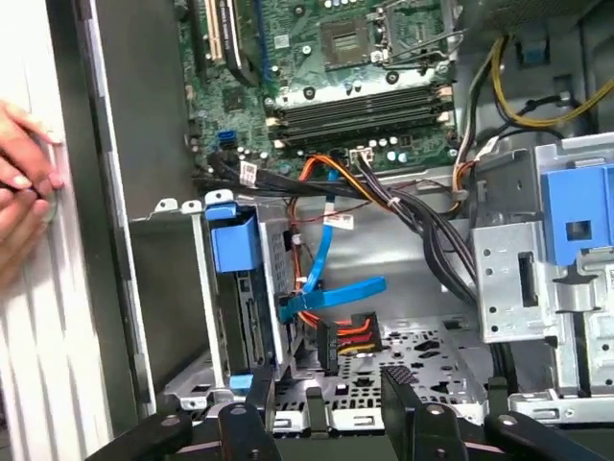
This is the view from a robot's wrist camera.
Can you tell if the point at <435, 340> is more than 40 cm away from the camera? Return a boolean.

False

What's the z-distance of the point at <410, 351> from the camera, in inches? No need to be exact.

12 in

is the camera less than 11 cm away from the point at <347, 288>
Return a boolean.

False

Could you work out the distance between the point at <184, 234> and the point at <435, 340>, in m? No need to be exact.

0.24 m

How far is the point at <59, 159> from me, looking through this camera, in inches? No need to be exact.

16 in

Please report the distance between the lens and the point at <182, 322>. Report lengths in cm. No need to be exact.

31 cm

